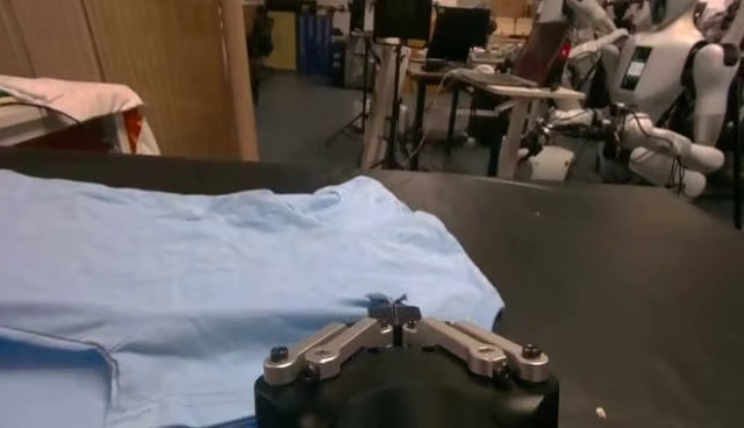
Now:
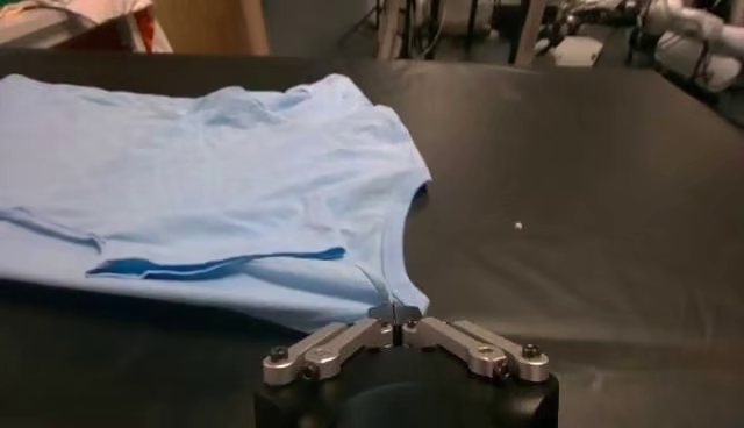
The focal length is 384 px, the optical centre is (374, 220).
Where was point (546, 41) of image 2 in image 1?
[526, 150]
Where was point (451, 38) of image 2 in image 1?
[432, 143]
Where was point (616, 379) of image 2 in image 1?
out of view
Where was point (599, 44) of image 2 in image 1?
[570, 153]
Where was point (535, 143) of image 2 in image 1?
[575, 276]
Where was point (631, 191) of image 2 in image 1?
[719, 348]
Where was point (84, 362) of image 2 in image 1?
out of view
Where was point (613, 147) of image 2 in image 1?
[666, 282]
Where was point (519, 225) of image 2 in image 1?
[595, 406]
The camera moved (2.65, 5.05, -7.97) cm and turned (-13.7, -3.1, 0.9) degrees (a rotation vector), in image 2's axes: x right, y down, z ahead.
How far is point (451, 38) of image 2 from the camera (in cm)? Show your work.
In image 1: (432, 143)
Lens distortion: small
Without the rotation = (432, 143) rotated by (13.7, 3.1, -0.9) degrees = (457, 38)
Shift in x = 457 − 451 = 6 px, too small to triangulate
Depth ≈ 328.8 cm
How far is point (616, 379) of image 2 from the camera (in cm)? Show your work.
In image 1: out of view, so can't triangulate
Depth ≈ 22.3 cm
